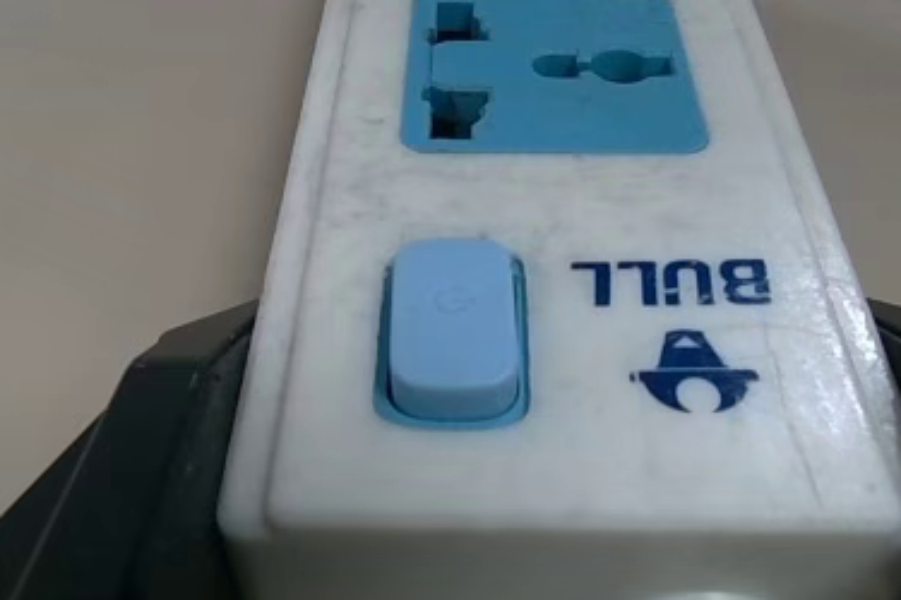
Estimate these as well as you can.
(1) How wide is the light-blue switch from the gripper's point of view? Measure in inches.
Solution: 0.4
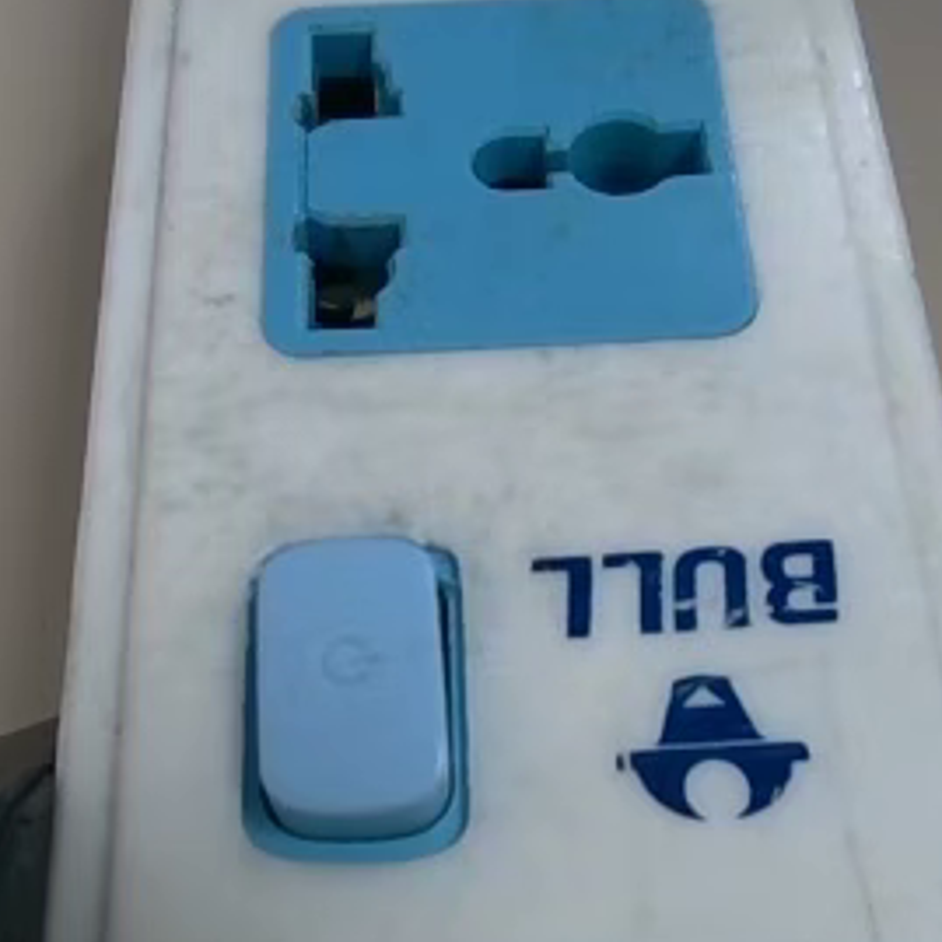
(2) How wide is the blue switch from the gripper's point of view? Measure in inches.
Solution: 0.5
